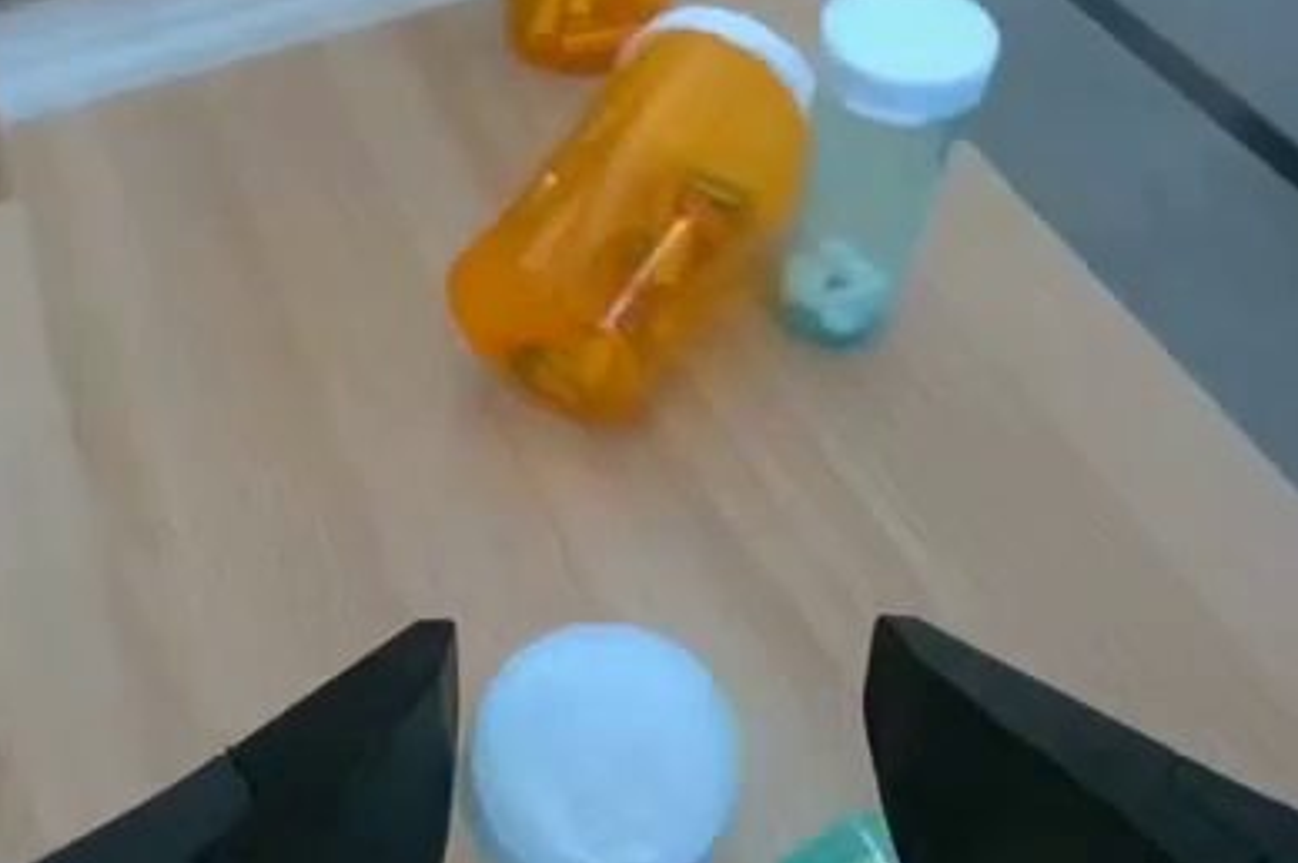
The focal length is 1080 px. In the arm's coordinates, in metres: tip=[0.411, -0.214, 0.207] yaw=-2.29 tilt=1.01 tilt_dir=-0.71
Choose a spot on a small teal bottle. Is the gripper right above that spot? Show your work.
Small teal bottle: at (904, 28)
Going straight down, the gripper lands at: (669, 676)
Gap right in the picture ≈ 0.040 m
Gap up in the picture ≈ 0.100 m
Picture right, in the arm's axes = (cos(yaw), sin(yaw)) = (cos(-2.29), sin(-2.29)) = (-0.659, -0.752)
Picture up, in the arm's axes = (-sin(yaw), cos(yaw)) = (0.752, -0.659)
Move = gap right × picture right + gap up × picture up = 0.040 × (-0.659, -0.752) + 0.100 × (0.752, -0.659) = (0.049, -0.096) m
New position = tip + move = (0.411, -0.214) + (0.049, -0.096) = (0.460, -0.310) m
Distance to move = √(0.049² + (-0.096)²) = 0.108 m
Lined up (within 0.02 m)? 0.108 ≥ 0.02, so no
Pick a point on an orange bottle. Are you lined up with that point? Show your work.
Orange bottle: at (637, 235)
Going straight down, the gripper lands at: (669, 676)
Gap right in the picture ≈ 0.001 m
Gap up in the picture ≈ 0.094 m
Picture right, in the arm's axes = (cos(yaw), sin(yaw)) = (cos(-2.29), sin(-2.29)) = (-0.659, -0.752)
Picture up, in the arm's axes = (-sin(yaw), cos(yaw)) = (0.752, -0.659)
Move = gap right × picture right + gap up × picture up = 0.001 × (-0.659, -0.752) + 0.094 × (0.752, -0.659) = (0.070, -0.063) m
New position = tip + move = (0.411, -0.214) + (0.070, -0.063) = (0.481, -0.277) m
Distance to move = √(0.070² + (-0.063)²) = 0.094 m
Lined up (within 0.02 m)? 0.094 ≥ 0.02, so no
